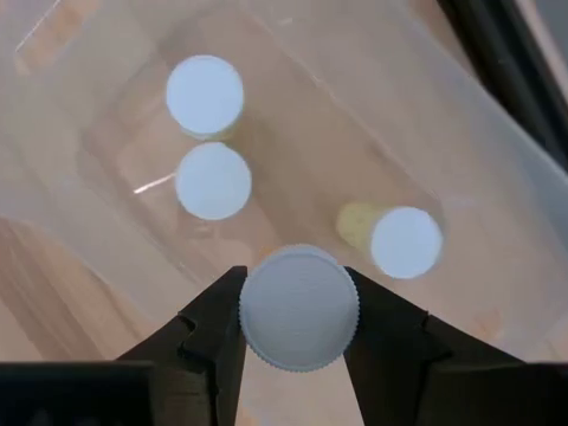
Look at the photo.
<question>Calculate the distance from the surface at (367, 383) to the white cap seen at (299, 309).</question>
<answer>approx. 2.3 cm</answer>
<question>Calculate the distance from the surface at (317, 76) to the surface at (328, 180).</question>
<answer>approx. 5.3 cm</answer>
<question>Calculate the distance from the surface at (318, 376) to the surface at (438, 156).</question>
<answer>approx. 13.7 cm</answer>
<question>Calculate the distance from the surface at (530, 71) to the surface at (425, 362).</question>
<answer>approx. 19.2 cm</answer>
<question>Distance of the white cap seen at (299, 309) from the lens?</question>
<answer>approx. 8.0 cm</answer>
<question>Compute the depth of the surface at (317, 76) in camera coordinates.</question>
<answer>approx. 19.8 cm</answer>
